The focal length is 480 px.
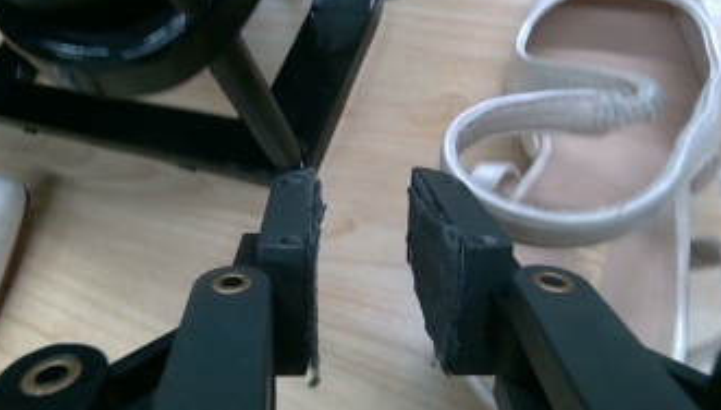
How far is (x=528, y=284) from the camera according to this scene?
7.2 cm

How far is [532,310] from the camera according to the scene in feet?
0.217

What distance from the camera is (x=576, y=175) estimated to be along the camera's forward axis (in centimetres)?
19.9

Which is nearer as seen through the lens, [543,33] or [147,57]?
[147,57]

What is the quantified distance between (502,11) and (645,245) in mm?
138

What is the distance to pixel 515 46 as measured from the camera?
0.759ft

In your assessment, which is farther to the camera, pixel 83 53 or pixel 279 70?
pixel 279 70

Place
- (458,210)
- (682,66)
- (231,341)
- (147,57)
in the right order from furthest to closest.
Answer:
(682,66) → (147,57) → (458,210) → (231,341)

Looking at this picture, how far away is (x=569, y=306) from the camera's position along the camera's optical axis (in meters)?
0.067

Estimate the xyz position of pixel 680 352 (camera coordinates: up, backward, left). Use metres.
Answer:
(-0.049, -0.170, -0.108)

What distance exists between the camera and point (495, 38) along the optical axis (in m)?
0.244

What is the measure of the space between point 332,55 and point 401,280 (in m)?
0.125

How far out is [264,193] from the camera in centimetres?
23.2

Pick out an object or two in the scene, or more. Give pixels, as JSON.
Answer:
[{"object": "shoe", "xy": [617, 127]}]

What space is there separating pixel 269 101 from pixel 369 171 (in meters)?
0.063

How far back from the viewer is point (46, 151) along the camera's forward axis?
0.277 metres

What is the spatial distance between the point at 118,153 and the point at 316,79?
12.5 cm

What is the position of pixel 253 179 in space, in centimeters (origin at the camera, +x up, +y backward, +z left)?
(1.2, -23.1, 5.3)
